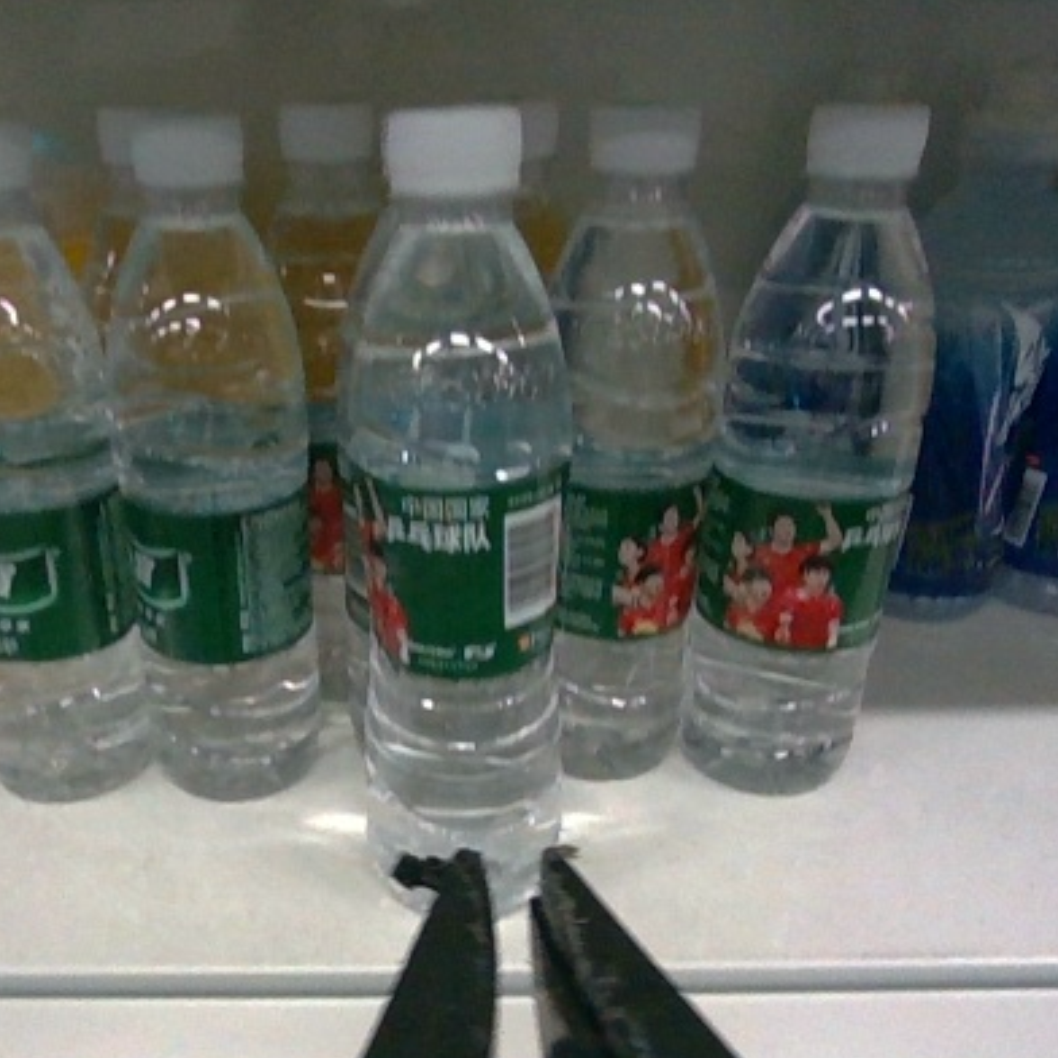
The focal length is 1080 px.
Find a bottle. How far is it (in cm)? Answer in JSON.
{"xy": [838, 319], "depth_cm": 31.5}
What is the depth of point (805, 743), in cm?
37.7
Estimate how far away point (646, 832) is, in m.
0.372
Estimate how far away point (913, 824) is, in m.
0.372
